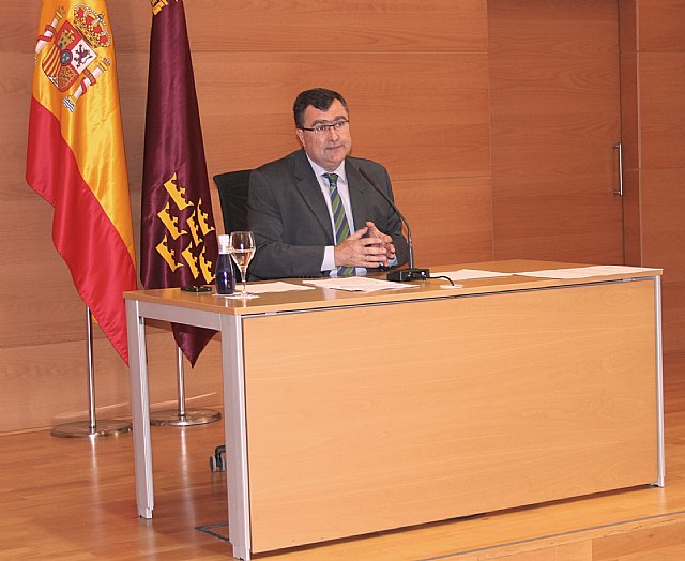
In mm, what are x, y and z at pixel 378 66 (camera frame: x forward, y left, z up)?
(6184, -187, 1116)

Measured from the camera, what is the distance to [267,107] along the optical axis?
19.5 ft

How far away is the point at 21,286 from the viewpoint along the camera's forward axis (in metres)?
5.47

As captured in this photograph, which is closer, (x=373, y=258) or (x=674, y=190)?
(x=373, y=258)

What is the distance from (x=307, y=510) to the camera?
3.40 meters

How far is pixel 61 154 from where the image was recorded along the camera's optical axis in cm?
515

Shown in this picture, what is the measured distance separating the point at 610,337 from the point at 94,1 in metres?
2.71

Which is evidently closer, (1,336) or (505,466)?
(505,466)

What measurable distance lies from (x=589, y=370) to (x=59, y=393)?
2756 mm

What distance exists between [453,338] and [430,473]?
41 cm

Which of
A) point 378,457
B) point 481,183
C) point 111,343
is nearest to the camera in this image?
point 378,457

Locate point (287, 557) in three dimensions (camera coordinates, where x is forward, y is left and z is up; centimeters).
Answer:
(335, 16, -78)

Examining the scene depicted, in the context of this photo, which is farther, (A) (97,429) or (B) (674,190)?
(B) (674,190)

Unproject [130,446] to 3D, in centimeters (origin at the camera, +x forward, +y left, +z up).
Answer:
(504, 90, -71)

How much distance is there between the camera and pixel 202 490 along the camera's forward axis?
420 centimetres

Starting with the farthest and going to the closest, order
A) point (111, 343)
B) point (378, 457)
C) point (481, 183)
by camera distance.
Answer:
point (481, 183) > point (111, 343) > point (378, 457)

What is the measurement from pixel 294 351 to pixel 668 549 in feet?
4.27

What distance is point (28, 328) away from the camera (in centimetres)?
548

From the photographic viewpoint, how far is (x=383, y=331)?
350cm

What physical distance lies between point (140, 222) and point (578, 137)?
2.79 m

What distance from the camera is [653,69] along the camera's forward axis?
696 centimetres

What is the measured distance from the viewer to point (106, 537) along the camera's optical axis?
12.0 feet

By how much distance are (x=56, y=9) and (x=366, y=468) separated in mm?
2714
